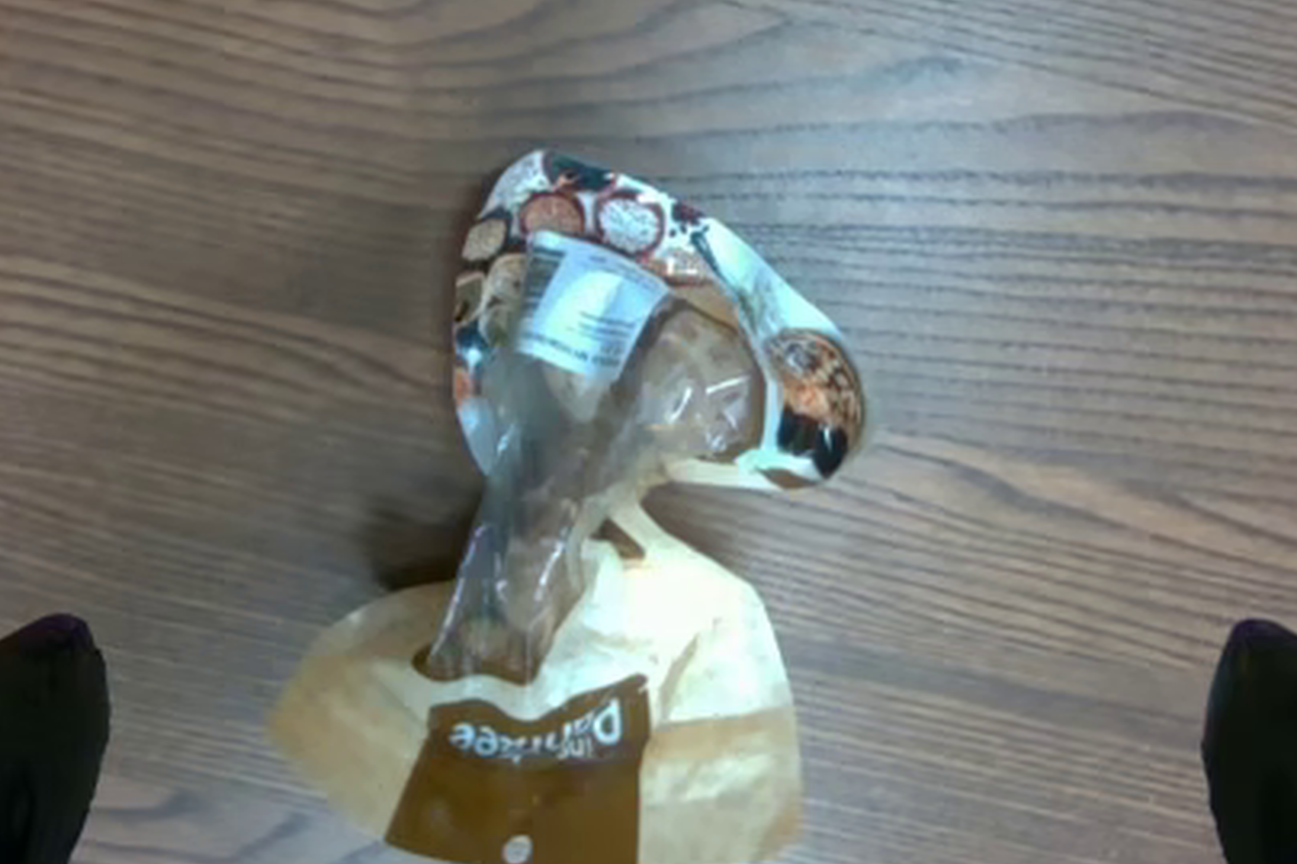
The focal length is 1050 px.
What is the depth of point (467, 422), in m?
0.311
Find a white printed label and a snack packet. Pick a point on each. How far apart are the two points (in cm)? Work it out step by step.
White printed label: at (589, 297), depth ≈ 29.0 cm
Snack packet: at (531, 714), depth ≈ 28.9 cm
Offset in the image plane ≈ 11.7 cm
Depth offset = 29.0 - 28.9 = 0.1 cm
Distance = √(offset in the image plane² + depth offset²) = √(11.7² + 0.1²) = 11.7 cm
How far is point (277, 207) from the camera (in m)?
0.326
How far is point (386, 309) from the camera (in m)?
0.329
